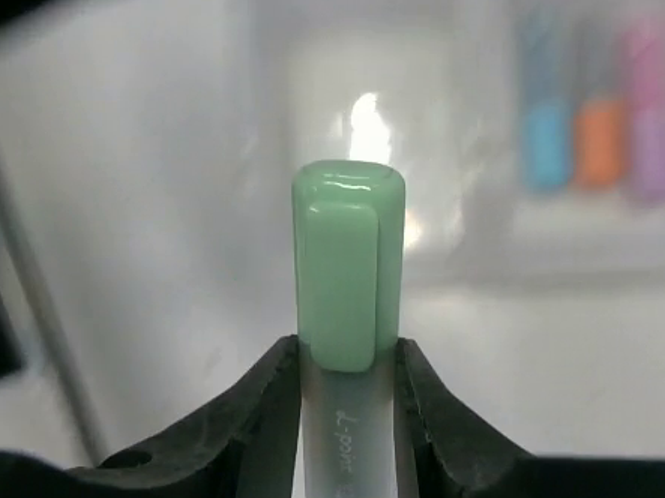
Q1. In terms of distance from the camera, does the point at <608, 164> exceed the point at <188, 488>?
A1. yes

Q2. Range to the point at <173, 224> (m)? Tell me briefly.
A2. Somewhere near 0.368 m.

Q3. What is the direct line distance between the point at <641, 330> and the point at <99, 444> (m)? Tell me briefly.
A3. Best guess: 0.325 m.

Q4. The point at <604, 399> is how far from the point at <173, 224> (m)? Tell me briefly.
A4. Just about 0.272 m.

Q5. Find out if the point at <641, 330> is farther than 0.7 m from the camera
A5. no

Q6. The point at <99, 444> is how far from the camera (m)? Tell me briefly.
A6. Depth: 0.360 m.

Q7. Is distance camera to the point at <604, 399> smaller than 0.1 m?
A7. no

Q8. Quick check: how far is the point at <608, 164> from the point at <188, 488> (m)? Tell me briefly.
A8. approx 0.311 m

